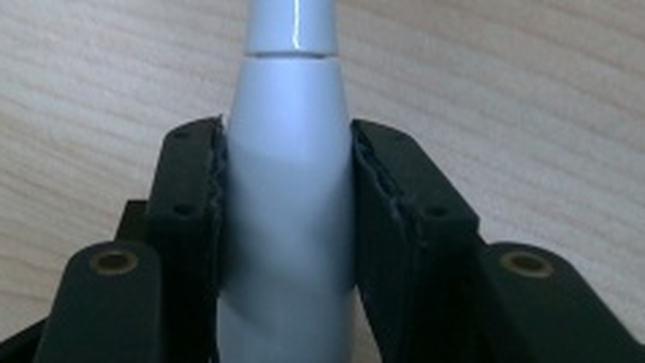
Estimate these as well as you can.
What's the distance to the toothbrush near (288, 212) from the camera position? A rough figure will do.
About 90 millimetres.

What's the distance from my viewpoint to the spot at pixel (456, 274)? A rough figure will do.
About 78 millimetres.

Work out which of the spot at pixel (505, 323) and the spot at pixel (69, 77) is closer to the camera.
The spot at pixel (505, 323).

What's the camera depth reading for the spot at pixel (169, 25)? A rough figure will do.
About 146 millimetres.

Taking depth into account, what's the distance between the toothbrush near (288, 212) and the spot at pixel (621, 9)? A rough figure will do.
About 111 millimetres.

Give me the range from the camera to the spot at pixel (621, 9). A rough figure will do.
About 153 millimetres.

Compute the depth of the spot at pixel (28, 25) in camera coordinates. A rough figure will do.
About 143 millimetres.

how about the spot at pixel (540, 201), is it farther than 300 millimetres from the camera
No.

